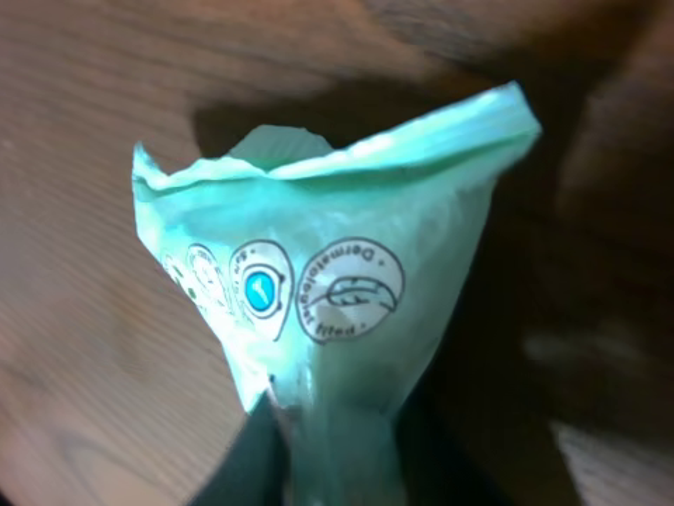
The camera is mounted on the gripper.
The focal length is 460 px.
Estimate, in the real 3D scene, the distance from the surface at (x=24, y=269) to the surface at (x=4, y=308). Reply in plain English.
Close to 4.5 cm.

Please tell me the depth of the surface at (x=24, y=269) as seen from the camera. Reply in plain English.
Approximately 18.8 cm.

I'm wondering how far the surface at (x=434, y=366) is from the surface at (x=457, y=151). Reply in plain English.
roughly 4.7 cm

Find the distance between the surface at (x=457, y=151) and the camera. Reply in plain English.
The depth is 6.8 cm.

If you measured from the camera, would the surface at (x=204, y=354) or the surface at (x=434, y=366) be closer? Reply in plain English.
The surface at (x=434, y=366) sits closer.

